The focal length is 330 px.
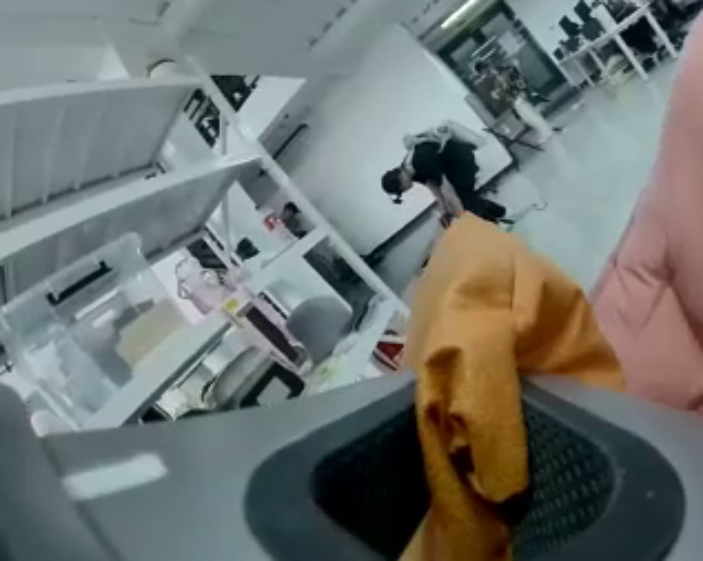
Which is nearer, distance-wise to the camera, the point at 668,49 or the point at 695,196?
the point at 695,196

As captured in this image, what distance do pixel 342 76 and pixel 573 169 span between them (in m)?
3.664

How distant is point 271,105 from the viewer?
4045mm

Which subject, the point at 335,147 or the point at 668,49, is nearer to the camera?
the point at 668,49

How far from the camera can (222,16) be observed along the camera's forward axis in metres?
2.246

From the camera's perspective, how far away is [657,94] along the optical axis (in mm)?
1796

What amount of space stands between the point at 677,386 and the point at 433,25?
18.018ft

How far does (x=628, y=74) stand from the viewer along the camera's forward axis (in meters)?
2.635

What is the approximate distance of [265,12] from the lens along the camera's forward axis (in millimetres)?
2479

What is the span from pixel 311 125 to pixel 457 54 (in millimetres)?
2527

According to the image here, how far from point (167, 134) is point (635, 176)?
2.615 meters

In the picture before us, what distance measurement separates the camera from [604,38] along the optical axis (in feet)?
7.733

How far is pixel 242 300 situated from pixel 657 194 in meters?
1.013

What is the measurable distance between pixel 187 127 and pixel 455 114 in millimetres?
3663

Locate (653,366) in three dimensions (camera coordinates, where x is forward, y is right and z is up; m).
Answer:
(0.287, 0.331, -0.123)

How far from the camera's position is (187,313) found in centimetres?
97.6

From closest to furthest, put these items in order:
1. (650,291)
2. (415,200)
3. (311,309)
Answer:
1. (650,291)
2. (311,309)
3. (415,200)

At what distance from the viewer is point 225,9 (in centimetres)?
218.6

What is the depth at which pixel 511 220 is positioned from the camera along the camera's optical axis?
8.961 feet

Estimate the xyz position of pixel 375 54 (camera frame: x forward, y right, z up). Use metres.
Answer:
(4.179, 0.156, 3.189)

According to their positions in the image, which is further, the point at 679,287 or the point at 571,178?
the point at 571,178

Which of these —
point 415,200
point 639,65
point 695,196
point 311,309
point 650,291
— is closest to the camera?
point 695,196

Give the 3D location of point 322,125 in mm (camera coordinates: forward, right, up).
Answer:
(4939, -545, 2323)
